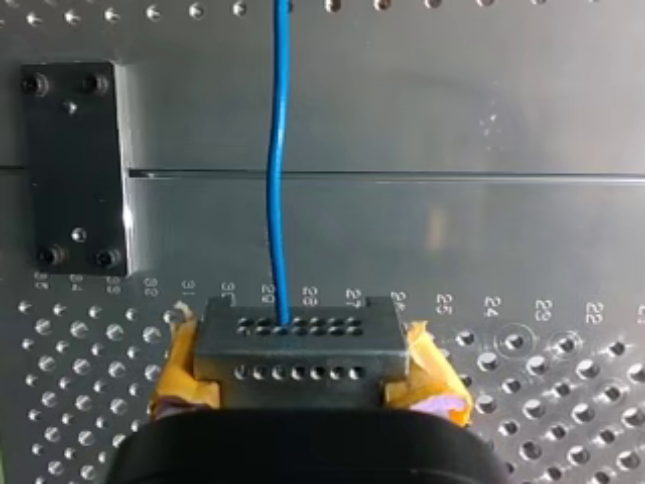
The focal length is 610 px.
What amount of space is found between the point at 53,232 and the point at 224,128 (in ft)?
0.33

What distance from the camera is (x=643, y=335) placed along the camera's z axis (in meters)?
0.26

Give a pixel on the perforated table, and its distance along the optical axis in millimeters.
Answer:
(565,111), 248 millimeters

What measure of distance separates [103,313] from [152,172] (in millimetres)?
77

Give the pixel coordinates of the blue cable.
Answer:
[277,182]

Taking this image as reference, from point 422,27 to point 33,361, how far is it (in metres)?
0.25

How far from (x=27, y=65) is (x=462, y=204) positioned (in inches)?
8.23

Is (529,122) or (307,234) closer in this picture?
(529,122)

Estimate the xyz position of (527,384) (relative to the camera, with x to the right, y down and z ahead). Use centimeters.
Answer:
(8.9, 6.2, 26.9)

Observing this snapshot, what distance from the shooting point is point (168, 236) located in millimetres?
287

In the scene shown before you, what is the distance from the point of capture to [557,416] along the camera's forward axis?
0.27 m

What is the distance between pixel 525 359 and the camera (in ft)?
0.88

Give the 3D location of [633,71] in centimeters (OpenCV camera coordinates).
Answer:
(11.8, -6.5, 24.1)

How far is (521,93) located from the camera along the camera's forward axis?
249 millimetres

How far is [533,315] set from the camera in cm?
26.4

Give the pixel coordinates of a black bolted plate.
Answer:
(75, 168)

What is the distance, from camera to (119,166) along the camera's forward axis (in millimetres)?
280

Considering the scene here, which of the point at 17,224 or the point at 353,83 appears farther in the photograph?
the point at 17,224

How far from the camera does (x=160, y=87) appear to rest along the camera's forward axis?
0.27m
